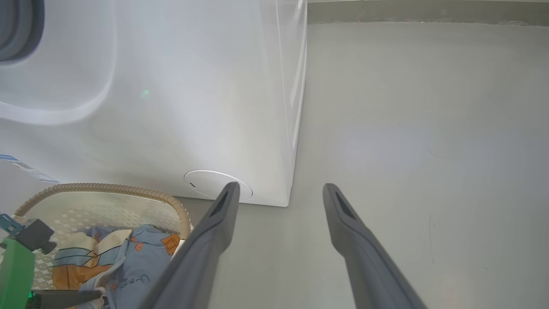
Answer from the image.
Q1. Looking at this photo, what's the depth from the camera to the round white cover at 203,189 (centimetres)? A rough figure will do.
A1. Roughly 34cm

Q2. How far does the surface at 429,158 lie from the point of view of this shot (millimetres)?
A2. Roughly 396mm

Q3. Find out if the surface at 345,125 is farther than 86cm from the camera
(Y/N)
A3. N

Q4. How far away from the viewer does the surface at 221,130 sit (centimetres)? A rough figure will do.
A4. Roughly 21cm

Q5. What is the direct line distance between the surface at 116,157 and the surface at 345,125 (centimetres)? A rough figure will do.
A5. Roughly 42cm

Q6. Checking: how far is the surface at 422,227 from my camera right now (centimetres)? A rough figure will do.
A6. Roughly 33cm

